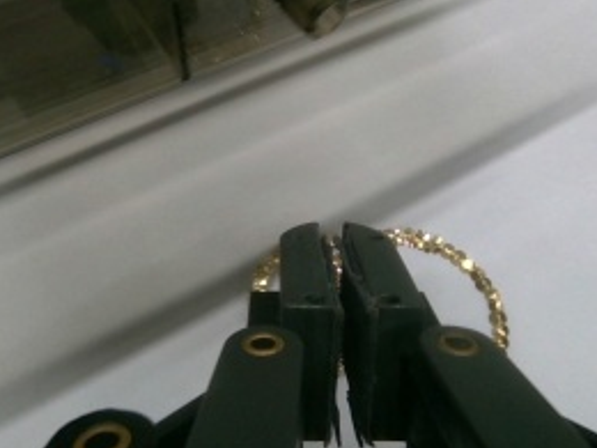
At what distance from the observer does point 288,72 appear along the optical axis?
0.20 meters

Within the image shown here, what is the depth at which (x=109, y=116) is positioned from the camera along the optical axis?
0.18m

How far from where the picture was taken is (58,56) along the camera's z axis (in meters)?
0.16

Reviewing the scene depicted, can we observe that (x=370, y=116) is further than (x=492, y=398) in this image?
Yes

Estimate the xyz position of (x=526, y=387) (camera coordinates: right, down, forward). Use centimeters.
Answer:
(2.9, 2.0, 6.3)

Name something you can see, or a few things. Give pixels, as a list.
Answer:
- clear box [1,65]
- gold ring [471,283]

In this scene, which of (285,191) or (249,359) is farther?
(285,191)

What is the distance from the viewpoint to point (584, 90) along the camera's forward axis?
198mm

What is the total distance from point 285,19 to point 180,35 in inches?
0.80

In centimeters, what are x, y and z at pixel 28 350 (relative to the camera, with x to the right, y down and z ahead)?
(-7.5, 3.5, 13.5)

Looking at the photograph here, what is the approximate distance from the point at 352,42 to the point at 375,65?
1.5 centimetres

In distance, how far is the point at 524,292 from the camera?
152 mm

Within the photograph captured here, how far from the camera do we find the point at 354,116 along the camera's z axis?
18.5cm

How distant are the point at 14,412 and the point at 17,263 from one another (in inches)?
1.76

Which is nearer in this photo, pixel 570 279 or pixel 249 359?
pixel 249 359

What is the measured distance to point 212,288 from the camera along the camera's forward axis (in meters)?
0.15

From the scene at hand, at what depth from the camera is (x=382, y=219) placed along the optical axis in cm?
16.3

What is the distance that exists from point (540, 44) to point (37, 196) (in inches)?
7.96
